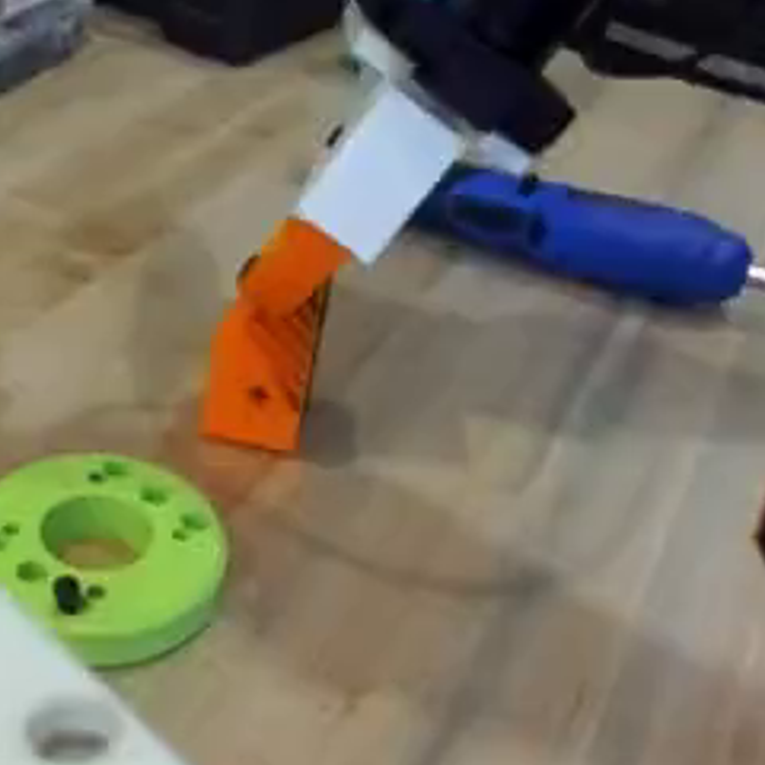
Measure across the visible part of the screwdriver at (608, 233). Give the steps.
Real size ≈ 4.2 cm
Edges: (596, 284), (616, 200)
Size in the image = sqrt((616 - 596)^2 + (284 - 200)^2) = 86 px
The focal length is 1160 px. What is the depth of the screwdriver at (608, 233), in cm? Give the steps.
Distance from the camera = focal length * real size / size in the image = 1160 * 4.2 / 86 = 56.7 cm
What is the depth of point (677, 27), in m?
1.728
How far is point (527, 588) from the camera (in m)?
0.419
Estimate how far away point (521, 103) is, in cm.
35.0
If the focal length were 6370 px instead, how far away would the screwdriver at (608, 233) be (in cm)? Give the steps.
Distance from the camera = focal length * real size / size in the image = 6370 * 4.2 / 86 = 311.1 cm
